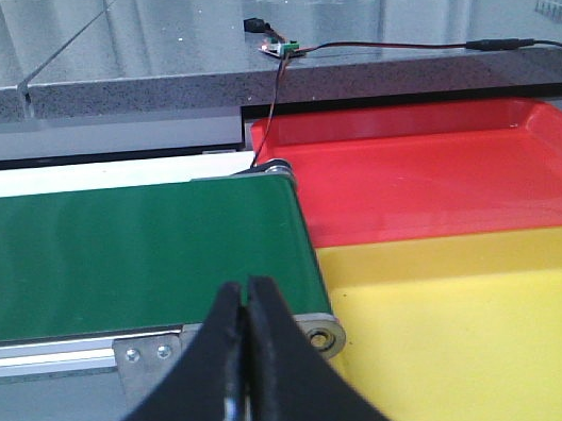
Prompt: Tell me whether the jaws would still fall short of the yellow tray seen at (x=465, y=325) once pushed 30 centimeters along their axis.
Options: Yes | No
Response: No

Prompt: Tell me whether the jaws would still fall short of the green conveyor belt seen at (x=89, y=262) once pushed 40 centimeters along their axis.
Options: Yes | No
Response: No

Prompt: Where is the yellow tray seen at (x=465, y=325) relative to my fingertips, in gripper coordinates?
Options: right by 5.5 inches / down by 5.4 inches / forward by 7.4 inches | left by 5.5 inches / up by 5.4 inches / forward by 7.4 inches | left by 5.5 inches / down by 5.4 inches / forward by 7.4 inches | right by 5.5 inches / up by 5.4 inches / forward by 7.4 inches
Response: right by 5.5 inches / down by 5.4 inches / forward by 7.4 inches

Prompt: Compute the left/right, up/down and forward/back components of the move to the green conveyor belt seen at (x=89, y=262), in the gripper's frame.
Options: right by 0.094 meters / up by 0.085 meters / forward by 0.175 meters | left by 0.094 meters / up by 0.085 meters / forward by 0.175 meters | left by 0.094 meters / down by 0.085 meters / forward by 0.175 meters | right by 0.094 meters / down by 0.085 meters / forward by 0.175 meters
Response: left by 0.094 meters / down by 0.085 meters / forward by 0.175 meters

